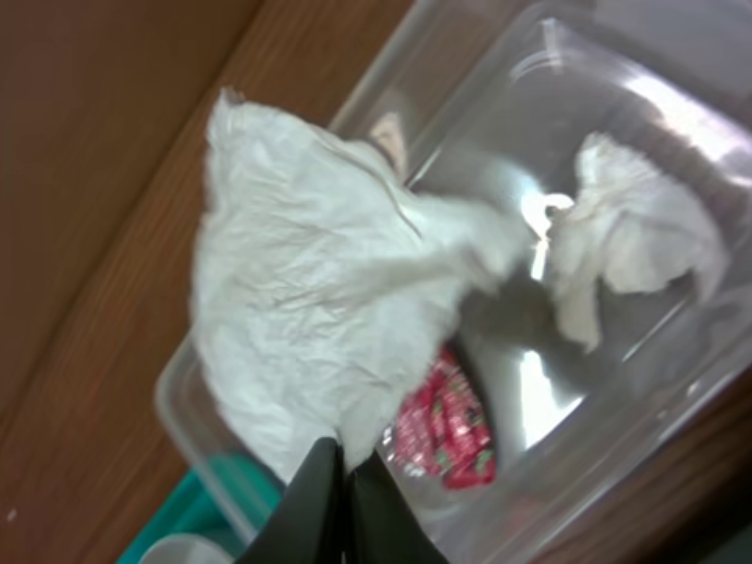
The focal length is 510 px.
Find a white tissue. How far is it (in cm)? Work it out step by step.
Location: (636, 232)
Edge pixels: (581, 149), (644, 292)
Span in the image = sqrt((644 - 581)**2 + (292 - 149)**2) = 156 px
True span ~ 7.9 cm
Distance from the camera = focal length * true span / span in the image = 510 * 7.9 / 156 = 25.8 cm
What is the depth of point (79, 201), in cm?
40.4
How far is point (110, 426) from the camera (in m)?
0.45
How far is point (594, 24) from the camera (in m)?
0.27
